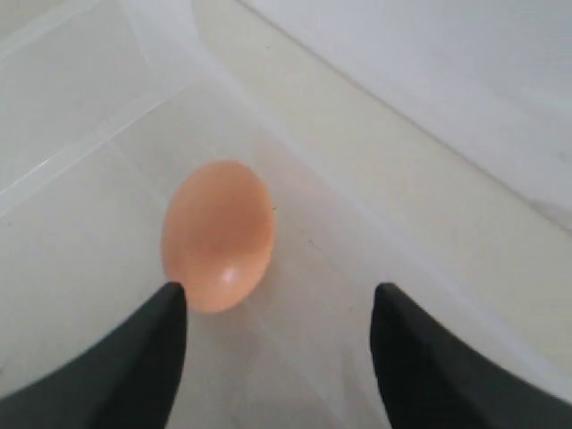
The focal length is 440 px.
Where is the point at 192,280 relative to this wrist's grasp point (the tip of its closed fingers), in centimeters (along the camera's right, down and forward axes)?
(-3.1, -0.3, 3.3)

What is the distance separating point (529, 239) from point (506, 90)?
2.61 inches

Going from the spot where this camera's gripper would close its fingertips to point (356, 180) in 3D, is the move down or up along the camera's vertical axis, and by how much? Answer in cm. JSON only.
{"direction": "up", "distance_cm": 3.9}

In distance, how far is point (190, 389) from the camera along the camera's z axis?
173 millimetres

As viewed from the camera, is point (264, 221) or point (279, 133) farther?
point (279, 133)

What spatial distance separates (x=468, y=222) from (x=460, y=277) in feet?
0.087

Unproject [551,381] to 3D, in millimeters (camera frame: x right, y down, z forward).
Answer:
(101, 70, 167)

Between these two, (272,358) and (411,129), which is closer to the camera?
(272,358)

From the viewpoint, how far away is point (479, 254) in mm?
192

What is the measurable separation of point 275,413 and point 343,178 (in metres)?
0.107

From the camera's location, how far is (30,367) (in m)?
0.180

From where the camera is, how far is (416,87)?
211 millimetres

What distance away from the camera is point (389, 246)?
196 mm

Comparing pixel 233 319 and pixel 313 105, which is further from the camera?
pixel 313 105

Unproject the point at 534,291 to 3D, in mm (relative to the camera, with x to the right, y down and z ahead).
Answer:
(103, 39, 183)

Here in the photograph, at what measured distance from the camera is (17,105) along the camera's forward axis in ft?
0.811

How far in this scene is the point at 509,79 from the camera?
170 millimetres

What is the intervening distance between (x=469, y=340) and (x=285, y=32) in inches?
7.50

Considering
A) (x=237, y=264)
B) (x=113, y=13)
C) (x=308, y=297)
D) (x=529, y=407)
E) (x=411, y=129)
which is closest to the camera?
(x=529, y=407)

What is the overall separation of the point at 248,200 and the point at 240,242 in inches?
0.67

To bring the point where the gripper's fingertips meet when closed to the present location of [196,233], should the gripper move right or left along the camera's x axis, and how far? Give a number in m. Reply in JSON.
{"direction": "left", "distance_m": 0.031}

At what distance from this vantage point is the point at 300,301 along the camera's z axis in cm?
18.6

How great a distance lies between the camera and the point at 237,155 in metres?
0.223

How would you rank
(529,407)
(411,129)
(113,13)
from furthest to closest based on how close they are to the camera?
(113,13), (411,129), (529,407)

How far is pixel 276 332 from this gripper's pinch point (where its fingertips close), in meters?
0.065

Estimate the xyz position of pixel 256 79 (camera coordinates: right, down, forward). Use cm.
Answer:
(-1.6, -6.6, 24.7)

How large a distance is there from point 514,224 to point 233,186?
126mm
